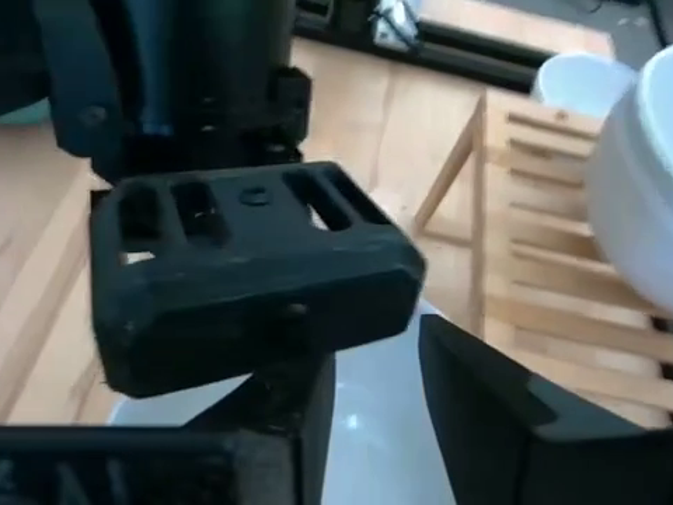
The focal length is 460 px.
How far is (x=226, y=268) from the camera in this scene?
0.211 feet

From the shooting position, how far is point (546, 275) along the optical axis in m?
0.251

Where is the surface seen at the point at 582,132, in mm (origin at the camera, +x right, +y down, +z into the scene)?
(172, -84, 317)

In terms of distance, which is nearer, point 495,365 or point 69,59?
point 495,365

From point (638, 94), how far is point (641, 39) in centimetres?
267.2

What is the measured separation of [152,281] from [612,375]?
24.2 cm

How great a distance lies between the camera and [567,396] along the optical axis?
0.216 ft

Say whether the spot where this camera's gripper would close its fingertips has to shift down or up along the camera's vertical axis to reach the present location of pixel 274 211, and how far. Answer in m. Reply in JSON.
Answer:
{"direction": "up", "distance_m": 0.026}

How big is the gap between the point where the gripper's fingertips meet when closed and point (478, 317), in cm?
14.7

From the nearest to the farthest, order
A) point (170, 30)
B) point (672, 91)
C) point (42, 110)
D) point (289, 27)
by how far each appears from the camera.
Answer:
1. point (170, 30)
2. point (289, 27)
3. point (672, 91)
4. point (42, 110)

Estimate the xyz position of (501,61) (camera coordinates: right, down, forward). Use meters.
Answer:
(0.216, -0.251, 0.595)

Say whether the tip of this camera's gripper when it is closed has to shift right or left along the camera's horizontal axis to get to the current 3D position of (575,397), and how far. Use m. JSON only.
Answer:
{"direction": "right", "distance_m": 0.025}

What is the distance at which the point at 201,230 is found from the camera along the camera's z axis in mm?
73

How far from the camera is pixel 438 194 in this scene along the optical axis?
0.407m

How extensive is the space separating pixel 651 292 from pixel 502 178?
10.5 cm

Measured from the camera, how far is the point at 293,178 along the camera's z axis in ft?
0.284

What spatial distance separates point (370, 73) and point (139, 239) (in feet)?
1.796

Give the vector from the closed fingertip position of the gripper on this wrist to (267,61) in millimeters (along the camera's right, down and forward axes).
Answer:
(-27, -67, 4)

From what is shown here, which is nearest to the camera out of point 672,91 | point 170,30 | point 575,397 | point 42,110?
point 575,397

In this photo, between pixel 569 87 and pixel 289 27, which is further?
pixel 569 87

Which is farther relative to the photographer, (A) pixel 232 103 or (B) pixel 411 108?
(B) pixel 411 108

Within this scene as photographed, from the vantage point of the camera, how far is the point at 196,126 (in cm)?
11.1

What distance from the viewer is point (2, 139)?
0.434 metres

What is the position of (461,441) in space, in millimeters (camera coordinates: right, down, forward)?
(22, 33, 79)

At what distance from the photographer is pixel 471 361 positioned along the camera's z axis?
7.8 cm

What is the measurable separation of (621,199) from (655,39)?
9.040 feet

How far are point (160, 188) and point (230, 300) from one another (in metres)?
0.027
